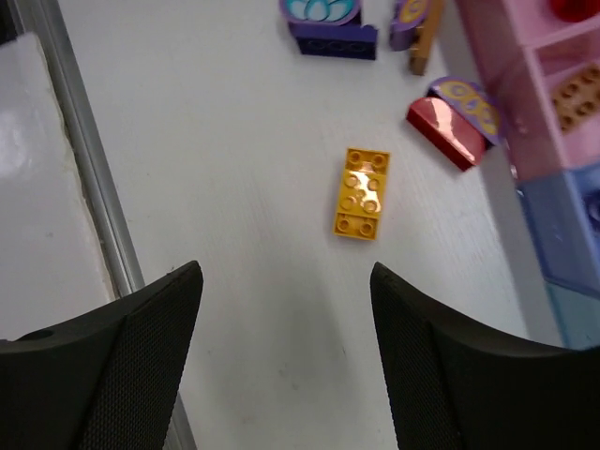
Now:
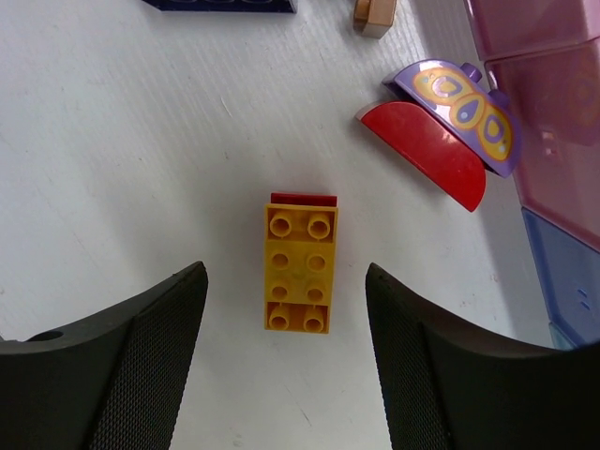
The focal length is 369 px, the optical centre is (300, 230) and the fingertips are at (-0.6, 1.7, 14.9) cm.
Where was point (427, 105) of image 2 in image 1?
[447, 99]
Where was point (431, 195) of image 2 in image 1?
[452, 172]
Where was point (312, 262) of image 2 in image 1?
[371, 182]
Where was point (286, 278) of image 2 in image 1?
[353, 193]
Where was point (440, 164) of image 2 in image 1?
[455, 134]
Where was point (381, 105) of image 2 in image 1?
[420, 99]
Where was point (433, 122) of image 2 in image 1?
[451, 109]
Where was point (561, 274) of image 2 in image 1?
[541, 221]
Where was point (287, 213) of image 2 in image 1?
[360, 151]
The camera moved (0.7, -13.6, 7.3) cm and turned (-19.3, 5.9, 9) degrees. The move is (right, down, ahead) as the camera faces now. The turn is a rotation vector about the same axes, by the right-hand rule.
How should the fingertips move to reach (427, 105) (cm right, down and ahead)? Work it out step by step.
In image 1: (447, 99)
Lens distortion: small
With the camera's turn undone = (447, 99) rotated by (19.3, -5.9, -9) degrees = (394, -83)
Shift in y = -83 − 105 = -188 px
Pixels from centre = -83 − 230 = -313 px
Depth = (focal length × move down − pixels from centre × move ahead) / shift = (369 × (-13.6) − (-313) × 7.3) / (-188) = (-5018.4 − (-2284.9)) / (-188) = -2733.5 / (-188) = 14.5 cm
Right of the camera = (x − centre x) × depth / focal length = (427 − 300) × 14.5 / 369 = 5.0 cm
Down from the camera = (y − centre y) × depth / focal length = (105 − 230) × 14.5 / 369 = -4.9 cm
Offset = (right, down, depth) − fingertips = (5.0, -4.9, 14.5) − (-0.6, 1.7, 14.9) = (5.6, -6.6, -0.4) cm
Between the fingers? no
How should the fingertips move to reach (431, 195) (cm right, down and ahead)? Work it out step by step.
In image 1: (452, 172)
Lens distortion: small
With the camera's turn undone = (452, 172) rotated by (19.3, -5.9, -9) degrees = (403, 14)
Shift in y = 14 − 195 = -181 px
Pixels from centre = 14 − 230 = -216 px
Depth = (focal length × move down − pixels from centre × move ahead) / shift = (369 × (-13.6) − (-216) × 7.3) / (-181) = (-5018.4 − (-1576.8)) / (-181) = -3441.6 / (-181) = 19.0 cm
Right of the camera = (x − centre x) × depth / focal length = (431 − 300) × 19.0 / 369 = 6.7 cm
Down from the camera = (y − centre y) × depth / focal length = (195 − 230) × 19.0 / 369 = -1.8 cm
Offset = (right, down, depth) − fingertips = (6.7, -1.8, 19.0) − (-0.6, 1.7, 14.9) = (7.3, -3.5, 4.1) cm
Between the fingers? no
